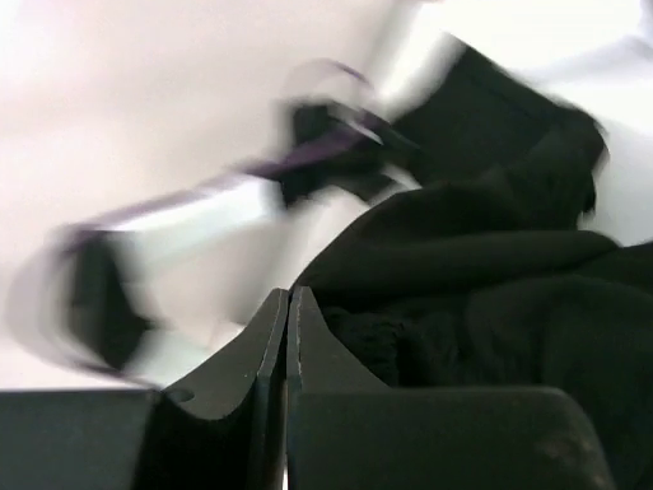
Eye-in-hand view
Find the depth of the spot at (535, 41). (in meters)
~0.775m

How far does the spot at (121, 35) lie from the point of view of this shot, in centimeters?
~67.0cm

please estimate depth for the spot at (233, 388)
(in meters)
~0.077m

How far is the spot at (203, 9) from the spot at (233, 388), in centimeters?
~76.9cm

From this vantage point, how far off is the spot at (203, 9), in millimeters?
~729mm

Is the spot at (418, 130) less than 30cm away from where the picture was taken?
no

